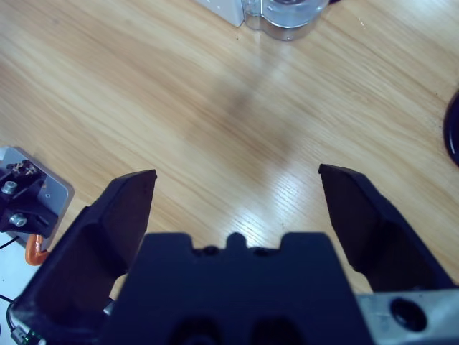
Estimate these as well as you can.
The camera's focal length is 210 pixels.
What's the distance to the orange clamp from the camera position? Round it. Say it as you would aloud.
Twenty-eight centimetres.
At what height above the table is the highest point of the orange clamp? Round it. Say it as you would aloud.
Two centimetres.
